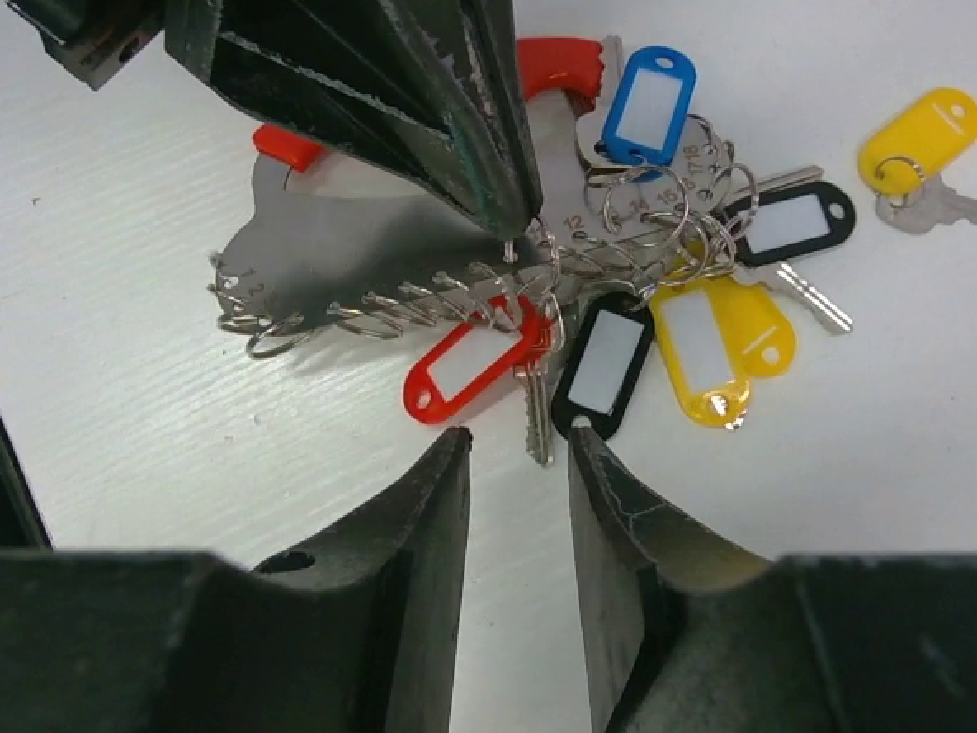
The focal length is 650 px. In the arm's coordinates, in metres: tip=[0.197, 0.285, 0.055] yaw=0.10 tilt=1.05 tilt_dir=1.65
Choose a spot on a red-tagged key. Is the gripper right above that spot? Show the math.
Red-tagged key: at (472, 372)
Where the gripper would land: (515, 445)
Gap right in the picture ≈ -0.013 m
Gap up in the picture ≈ 0.021 m
Picture right, in the arm's axes = (cos(yaw), sin(yaw)) = (cos(0.10), sin(0.10)) = (0.995, 0.100)
Picture up, in the arm's axes = (-sin(yaw), cos(yaw)) = (-0.100, 0.995)
Move = gap right × picture right + gap up × picture up = -0.013 × (0.995, 0.100) + 0.021 × (-0.100, 0.995) = (-0.015, 0.020) m
New position = tip + move = (0.197, 0.285) + (-0.015, 0.020) = (0.182, 0.305) m
Length of the move = √((-0.015)² + 0.020²) = 0.025 m
Lined up (within 0.02 m)? 0.025 ≥ 0.02, so no
